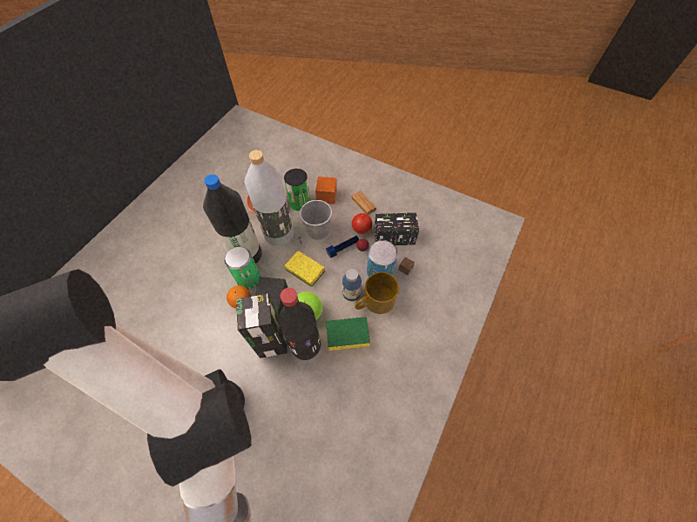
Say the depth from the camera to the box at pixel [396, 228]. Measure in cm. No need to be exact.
~101 cm
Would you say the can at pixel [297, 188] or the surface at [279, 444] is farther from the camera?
The can at pixel [297, 188]
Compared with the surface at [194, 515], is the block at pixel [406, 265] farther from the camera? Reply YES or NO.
YES
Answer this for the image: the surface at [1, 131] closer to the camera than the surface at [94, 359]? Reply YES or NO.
NO
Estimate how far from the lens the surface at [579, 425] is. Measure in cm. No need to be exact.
~163 cm
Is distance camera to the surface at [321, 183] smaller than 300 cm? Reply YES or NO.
YES
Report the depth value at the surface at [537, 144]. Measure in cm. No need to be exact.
~251 cm
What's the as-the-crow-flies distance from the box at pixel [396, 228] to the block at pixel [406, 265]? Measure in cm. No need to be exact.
~11 cm
